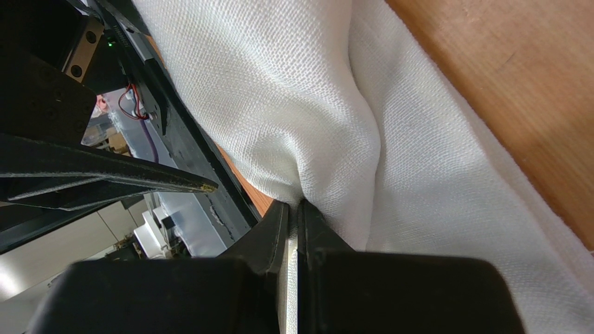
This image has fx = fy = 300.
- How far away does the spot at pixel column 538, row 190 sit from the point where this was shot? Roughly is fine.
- The spot at pixel column 538, row 190 sits about 8cm away.
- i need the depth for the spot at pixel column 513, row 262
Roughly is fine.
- Roughly 9cm from the viewpoint.
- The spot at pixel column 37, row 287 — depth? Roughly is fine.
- Close to 315cm.
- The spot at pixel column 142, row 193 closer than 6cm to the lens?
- no
